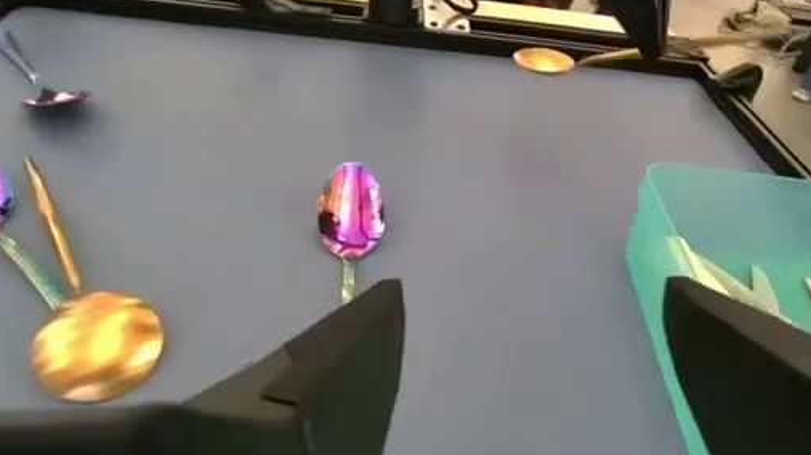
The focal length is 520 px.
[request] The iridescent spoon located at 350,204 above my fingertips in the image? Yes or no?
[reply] Yes
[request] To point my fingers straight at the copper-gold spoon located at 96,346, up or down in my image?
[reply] down
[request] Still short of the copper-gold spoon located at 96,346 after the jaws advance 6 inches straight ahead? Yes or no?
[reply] No
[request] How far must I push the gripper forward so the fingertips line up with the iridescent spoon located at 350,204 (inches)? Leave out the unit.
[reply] 8.3
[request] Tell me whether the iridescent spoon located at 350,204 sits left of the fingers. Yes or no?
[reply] Yes
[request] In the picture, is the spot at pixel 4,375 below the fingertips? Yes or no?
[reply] Yes
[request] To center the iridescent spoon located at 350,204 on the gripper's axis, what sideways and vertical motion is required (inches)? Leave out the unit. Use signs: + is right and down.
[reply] -3.7, 2.0
